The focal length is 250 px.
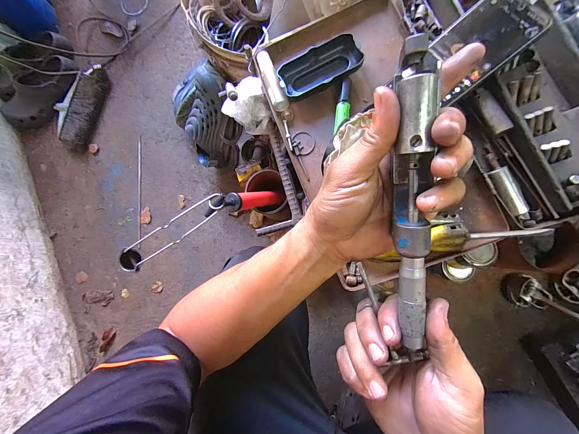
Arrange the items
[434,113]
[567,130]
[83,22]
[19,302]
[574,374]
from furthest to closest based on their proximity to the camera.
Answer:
[83,22]
[19,302]
[574,374]
[567,130]
[434,113]

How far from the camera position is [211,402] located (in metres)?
0.328

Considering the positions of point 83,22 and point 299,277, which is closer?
point 299,277

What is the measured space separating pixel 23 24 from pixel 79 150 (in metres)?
0.391

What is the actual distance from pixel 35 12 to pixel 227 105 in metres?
0.885

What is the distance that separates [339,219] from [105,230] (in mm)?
818

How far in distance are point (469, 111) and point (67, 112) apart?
102.8 cm

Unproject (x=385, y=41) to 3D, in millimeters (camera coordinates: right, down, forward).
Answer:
(133, -243, 345)

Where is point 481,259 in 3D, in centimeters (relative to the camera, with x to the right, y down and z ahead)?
(37.9, 8.3, 49.2)

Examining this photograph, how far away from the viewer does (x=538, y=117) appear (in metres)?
0.278

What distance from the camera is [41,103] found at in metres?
0.780

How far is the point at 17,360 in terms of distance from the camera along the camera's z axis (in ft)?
1.879

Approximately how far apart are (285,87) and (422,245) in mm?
276

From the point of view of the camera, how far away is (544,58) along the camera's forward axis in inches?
12.31

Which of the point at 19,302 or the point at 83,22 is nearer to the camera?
the point at 19,302

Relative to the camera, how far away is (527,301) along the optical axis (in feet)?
1.902

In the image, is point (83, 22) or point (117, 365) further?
point (83, 22)

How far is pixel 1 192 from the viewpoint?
2.257ft

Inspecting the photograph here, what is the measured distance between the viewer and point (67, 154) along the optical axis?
778mm

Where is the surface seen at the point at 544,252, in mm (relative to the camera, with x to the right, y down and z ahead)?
(479, 67, 469)

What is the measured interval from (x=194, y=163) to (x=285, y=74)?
489 millimetres

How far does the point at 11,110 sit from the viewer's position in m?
0.770

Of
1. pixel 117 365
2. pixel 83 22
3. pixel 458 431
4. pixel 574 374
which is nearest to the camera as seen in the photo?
pixel 458 431
